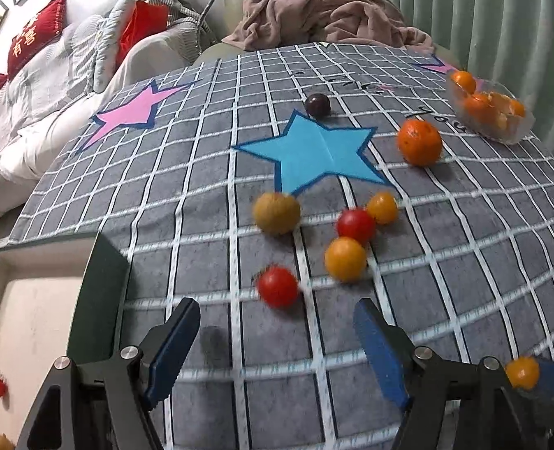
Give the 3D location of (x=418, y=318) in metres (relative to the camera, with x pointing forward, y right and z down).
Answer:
(0.110, 0.073, 0.048)

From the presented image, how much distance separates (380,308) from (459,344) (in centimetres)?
5.1

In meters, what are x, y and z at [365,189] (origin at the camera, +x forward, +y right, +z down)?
(0.165, 0.060, -0.024)

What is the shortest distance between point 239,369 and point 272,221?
0.262ft

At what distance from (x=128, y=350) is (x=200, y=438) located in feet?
0.203

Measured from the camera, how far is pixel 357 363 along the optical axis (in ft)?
0.335

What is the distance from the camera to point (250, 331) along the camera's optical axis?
0.387 feet

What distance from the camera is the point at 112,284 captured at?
0.130m

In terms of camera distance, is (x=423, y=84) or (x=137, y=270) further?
(x=423, y=84)

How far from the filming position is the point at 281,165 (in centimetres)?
19.0

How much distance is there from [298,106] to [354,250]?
19.2 cm

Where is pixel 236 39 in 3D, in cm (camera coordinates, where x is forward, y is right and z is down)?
(67.2, -13.4, -62.0)

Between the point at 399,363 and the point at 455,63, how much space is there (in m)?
1.004

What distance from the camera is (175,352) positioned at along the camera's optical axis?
3.17 inches

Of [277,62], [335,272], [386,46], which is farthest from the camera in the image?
[386,46]

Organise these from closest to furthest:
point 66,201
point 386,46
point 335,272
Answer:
point 335,272 → point 66,201 → point 386,46

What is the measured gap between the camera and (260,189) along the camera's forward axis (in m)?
0.175

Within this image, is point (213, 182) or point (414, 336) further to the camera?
point (213, 182)

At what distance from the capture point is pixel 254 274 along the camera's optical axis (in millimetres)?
138

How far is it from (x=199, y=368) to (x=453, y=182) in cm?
21.6

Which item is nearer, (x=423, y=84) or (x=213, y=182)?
(x=213, y=182)

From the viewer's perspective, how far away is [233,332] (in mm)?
118

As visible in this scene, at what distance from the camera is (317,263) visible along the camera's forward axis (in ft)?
0.452
